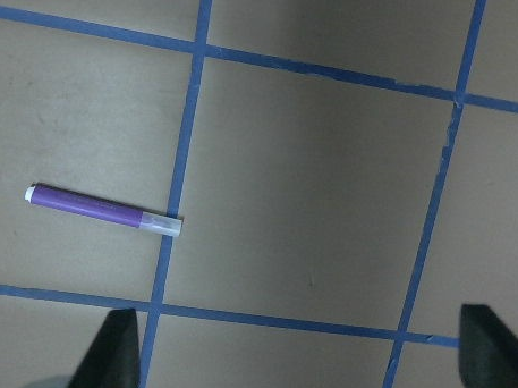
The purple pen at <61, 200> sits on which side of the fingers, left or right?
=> My answer: left.
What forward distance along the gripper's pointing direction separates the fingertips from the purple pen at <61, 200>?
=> Roughly 28.7 centimeters ahead of the tips.
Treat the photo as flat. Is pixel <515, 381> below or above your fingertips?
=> Pixel <515, 381> appears below the fingertips in the photo.
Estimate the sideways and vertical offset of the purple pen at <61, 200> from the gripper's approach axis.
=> You'd move 18.0 centimeters to the left and 3.6 centimeters down.
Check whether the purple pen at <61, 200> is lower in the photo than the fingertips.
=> No.
